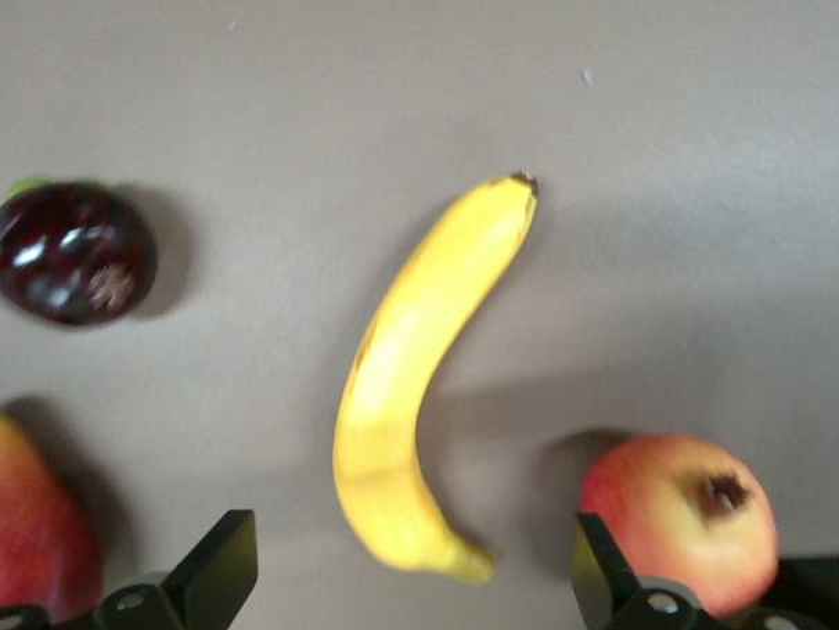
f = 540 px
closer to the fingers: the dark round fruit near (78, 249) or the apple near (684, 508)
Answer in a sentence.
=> It's the apple.
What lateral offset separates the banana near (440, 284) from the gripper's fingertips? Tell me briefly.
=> Roughly 0.3 inches right.
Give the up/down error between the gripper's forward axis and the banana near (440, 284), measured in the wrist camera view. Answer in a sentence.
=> Jog 3.1 inches up.
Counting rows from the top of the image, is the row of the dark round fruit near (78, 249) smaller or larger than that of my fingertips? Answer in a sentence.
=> The row number is smaller for the dark round fruit near (78, 249).
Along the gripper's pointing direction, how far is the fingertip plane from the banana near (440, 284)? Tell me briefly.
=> About 2.4 inches along the axis.
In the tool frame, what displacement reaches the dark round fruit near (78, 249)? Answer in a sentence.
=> The gripper should go 5.2 inches left, 3.6 inches up and 1.9 inches forward.
